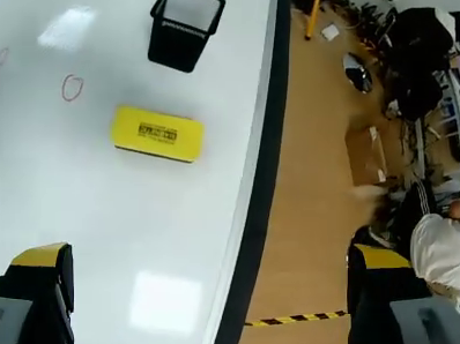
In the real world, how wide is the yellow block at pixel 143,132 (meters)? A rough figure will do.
Roughly 0.05m.

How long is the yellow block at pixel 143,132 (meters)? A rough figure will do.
Roughly 0.11m.

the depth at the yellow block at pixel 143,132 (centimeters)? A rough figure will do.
Roughly 28cm.

